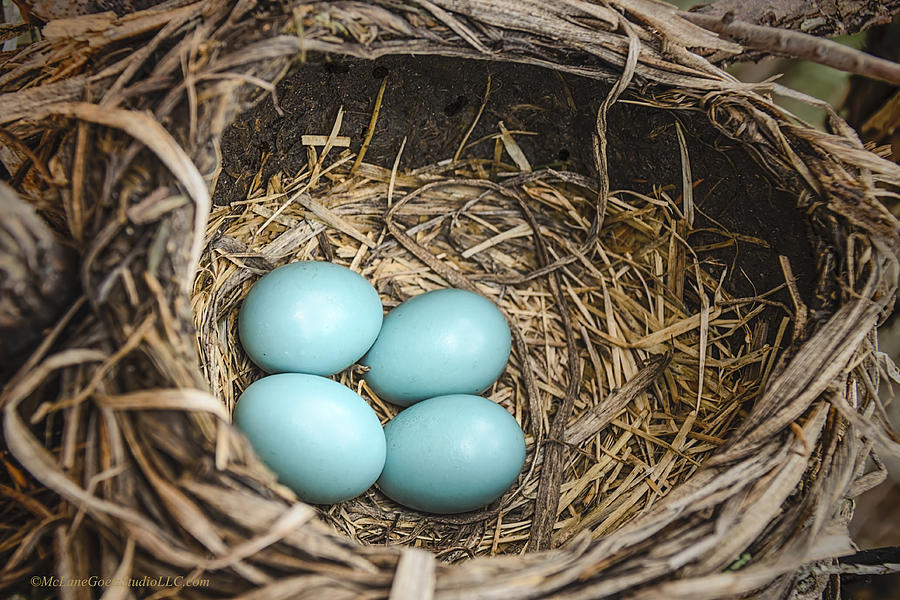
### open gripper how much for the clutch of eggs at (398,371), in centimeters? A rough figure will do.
Approximately 6 centimeters.

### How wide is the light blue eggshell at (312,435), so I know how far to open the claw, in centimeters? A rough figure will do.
2 centimeters, roughly.

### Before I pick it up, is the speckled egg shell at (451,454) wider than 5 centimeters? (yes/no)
no

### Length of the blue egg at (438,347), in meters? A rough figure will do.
0.03 meters or so.

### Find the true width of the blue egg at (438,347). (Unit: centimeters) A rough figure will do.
Probably around 2 centimeters.

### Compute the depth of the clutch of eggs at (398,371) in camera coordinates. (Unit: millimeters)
About 166 millimeters from the camera.

